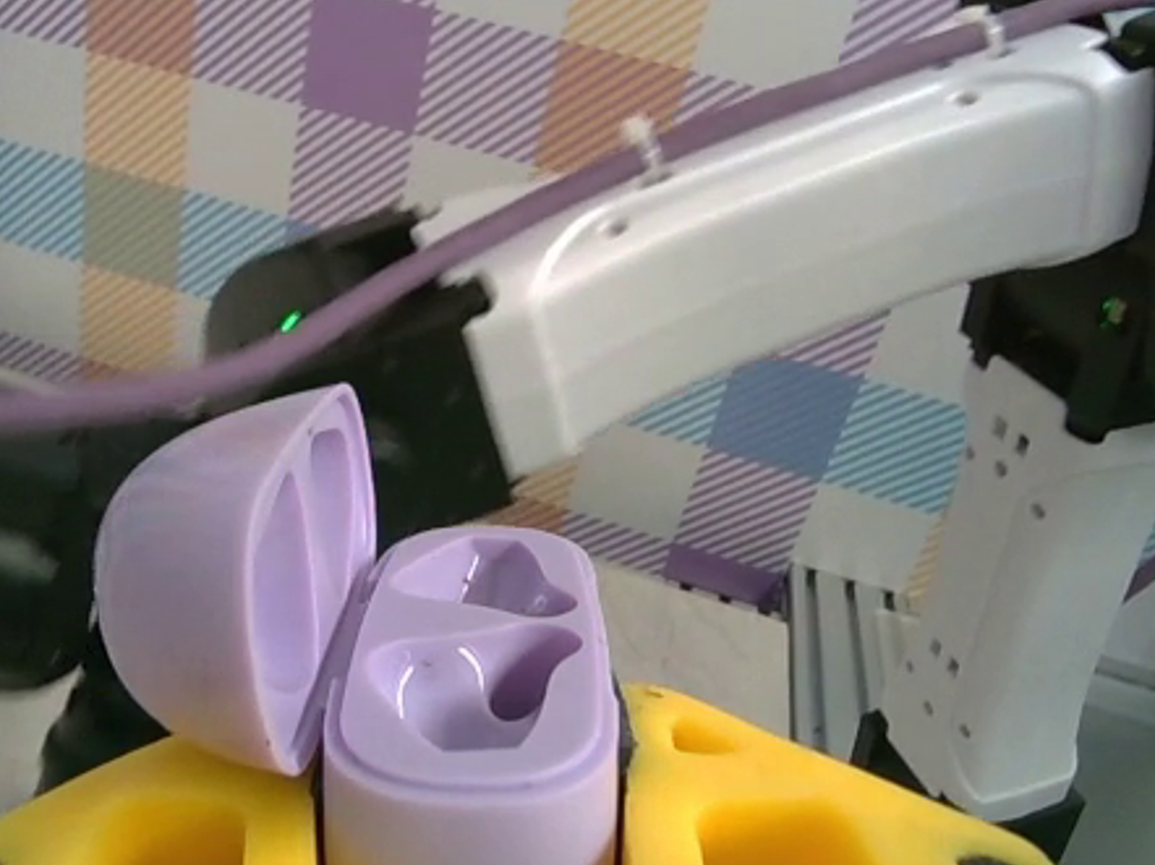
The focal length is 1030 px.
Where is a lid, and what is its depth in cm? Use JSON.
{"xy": [236, 537], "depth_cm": 6.5}
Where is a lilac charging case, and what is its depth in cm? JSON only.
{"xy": [445, 667], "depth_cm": 7.4}
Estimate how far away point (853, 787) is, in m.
0.07
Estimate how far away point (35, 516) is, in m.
0.23
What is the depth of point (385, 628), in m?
0.08
